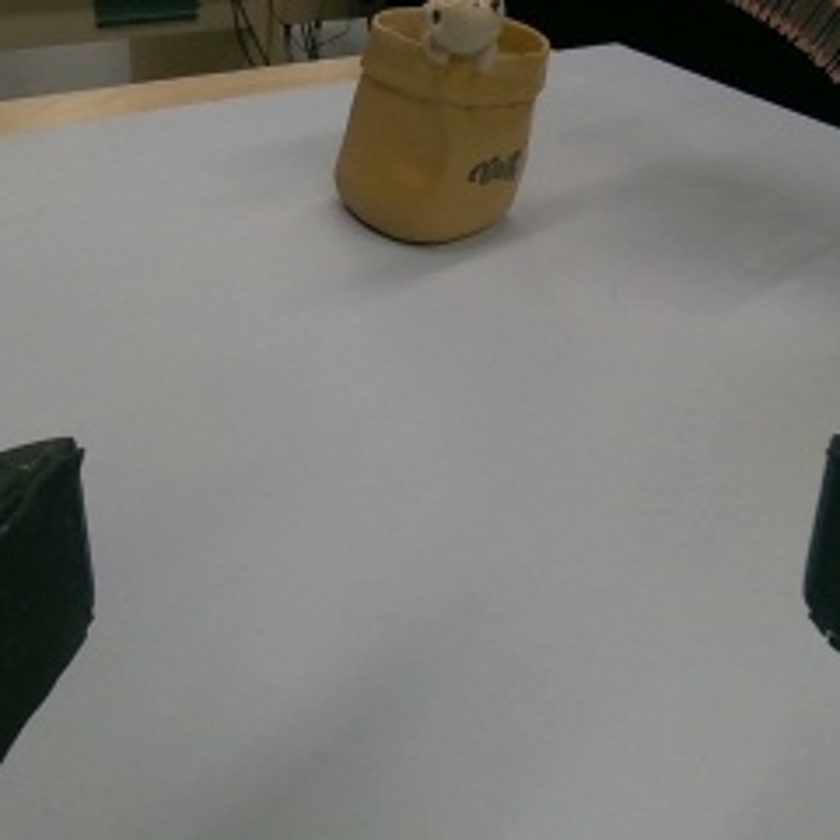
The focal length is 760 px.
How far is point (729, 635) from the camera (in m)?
0.19
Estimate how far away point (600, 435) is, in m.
0.25
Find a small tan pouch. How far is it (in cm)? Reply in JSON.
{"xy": [432, 159], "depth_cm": 30.2}
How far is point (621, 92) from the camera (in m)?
0.54
